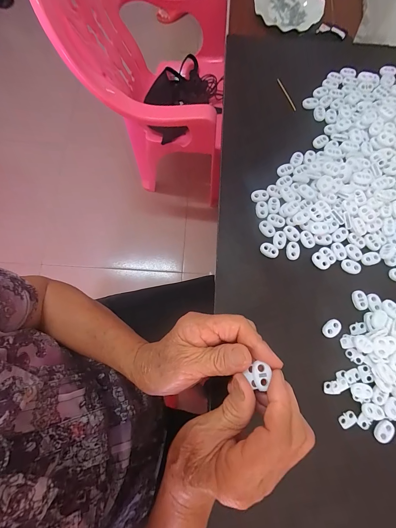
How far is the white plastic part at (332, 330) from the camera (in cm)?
28.4
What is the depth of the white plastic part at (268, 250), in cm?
30.4
